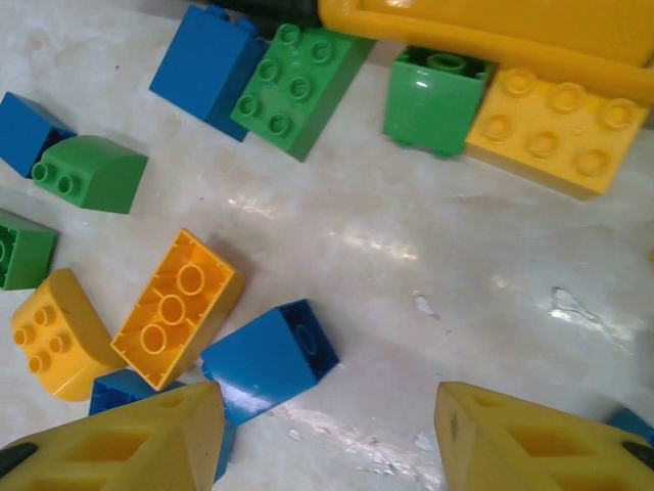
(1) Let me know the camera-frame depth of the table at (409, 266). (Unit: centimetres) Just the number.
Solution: 16.5
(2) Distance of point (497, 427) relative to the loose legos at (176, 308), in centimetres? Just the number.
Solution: 14.5
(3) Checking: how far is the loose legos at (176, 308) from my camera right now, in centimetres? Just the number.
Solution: 17.7
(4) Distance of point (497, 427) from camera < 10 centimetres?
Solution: Yes.
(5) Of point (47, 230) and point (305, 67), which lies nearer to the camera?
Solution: point (305, 67)
